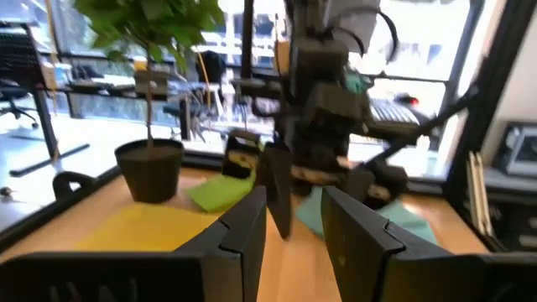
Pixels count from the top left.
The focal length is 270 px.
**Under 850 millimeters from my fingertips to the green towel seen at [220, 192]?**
yep

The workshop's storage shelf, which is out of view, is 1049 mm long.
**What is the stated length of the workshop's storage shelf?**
1049 mm

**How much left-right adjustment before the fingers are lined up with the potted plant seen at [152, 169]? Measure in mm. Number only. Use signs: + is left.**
212

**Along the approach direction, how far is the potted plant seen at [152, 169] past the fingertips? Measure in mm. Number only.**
324

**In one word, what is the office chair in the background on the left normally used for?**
Sitting

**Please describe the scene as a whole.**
A black gripper points towards a wooden work surface on which there are a plant in a dark pot and flat yellow, lime green and teal items. Dark mechanical equipment stands behind them, framed by black bars. The background is a bright, blurred room with large windows and office furniture.

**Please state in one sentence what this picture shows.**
The picture shows a black gripper above a wooden surface that holds a potted plant and colourful cloth-like items, with dark robotic equipment behind them.

